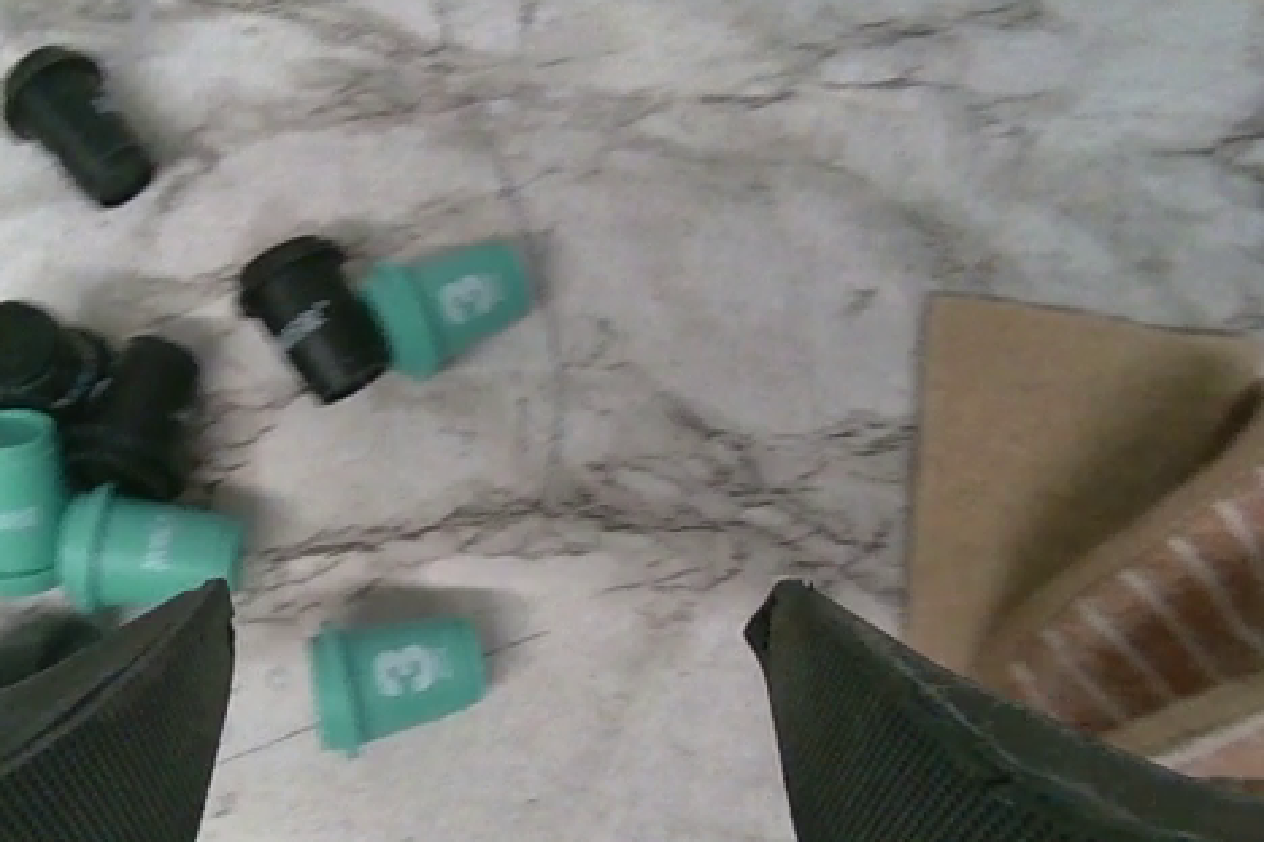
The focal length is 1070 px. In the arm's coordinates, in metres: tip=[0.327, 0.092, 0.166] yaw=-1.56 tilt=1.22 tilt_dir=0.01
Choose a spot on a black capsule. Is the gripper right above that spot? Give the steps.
Black capsule: at (295, 287)
Where the gripper would land: (501, 743)
Error right in the picture ≈ -0.057 m
Error up in the picture ≈ 0.122 m
Picture right, in the arm's axes = (cos(yaw), sin(yaw)) = (cos(-1.56), sin(-1.56)) = (0.011, -1.000)
Picture up, in the arm's axes = (-sin(yaw), cos(yaw)) = (1.000, 0.011)
Move = error right * picture right + error up * picture up = -0.057 * (0.011, -1.000) + 0.122 * (1.000, 0.011) = (0.121, 0.058) m
Goal = tip + move = (0.327, 0.092) + (0.121, 0.058) = (0.448, 0.150) m
Distance to move = sqrt(0.121^2 + 0.058^2) = 0.134 m
Lined up (within 0.02 m)? 0.134 >= 0.02, so no
